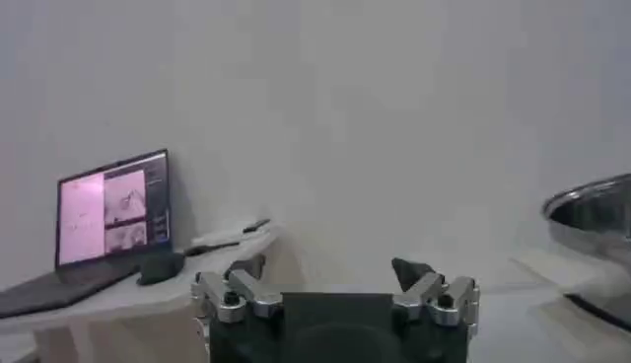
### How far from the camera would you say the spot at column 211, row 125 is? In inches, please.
That's 31.2 in.

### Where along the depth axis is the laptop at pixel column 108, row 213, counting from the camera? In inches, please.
Roughly 32.6 in.

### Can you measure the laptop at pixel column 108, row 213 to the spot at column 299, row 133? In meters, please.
Looks like 0.537 m.

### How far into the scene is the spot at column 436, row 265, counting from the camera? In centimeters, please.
Maybe 65.7 cm.

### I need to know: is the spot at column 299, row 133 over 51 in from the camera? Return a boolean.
false

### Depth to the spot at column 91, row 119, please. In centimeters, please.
Roughly 90.2 cm.

